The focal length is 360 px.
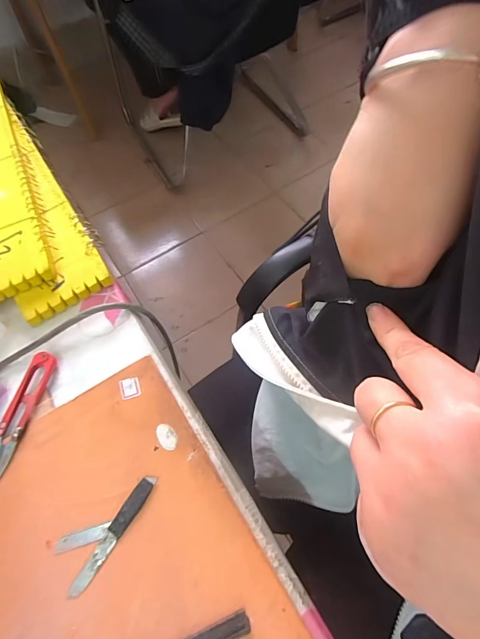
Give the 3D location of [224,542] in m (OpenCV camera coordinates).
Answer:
(-0.010, 0.143, 0.224)

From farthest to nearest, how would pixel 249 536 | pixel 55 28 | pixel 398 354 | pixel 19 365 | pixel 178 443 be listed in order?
pixel 55 28, pixel 19 365, pixel 178 443, pixel 249 536, pixel 398 354

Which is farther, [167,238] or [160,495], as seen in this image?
[167,238]

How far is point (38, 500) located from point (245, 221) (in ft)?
3.69

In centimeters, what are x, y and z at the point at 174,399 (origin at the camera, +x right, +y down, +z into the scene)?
(-5.1, 6.2, 26.8)

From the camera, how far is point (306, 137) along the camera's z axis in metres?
1.36

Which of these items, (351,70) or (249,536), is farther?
(351,70)

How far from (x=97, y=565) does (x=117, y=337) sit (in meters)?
0.16

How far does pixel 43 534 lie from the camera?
22.9 cm

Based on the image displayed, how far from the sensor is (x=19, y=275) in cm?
29.8

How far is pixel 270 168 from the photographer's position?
52.75 inches

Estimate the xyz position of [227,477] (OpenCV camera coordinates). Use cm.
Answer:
(-0.9, 11.0, 24.5)

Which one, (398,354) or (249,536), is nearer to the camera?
(398,354)

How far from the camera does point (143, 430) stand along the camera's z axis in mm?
257

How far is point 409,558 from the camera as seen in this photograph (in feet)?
0.43

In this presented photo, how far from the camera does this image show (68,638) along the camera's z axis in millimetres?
204

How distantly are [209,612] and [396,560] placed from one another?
135 mm

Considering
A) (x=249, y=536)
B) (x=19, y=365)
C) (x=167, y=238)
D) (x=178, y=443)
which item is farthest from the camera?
(x=167, y=238)

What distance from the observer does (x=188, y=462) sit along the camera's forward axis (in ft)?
0.81

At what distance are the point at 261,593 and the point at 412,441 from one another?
0.15 meters

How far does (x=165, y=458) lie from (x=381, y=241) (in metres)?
0.20

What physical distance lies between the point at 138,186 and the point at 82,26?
2.951 ft

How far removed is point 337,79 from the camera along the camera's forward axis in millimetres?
1527
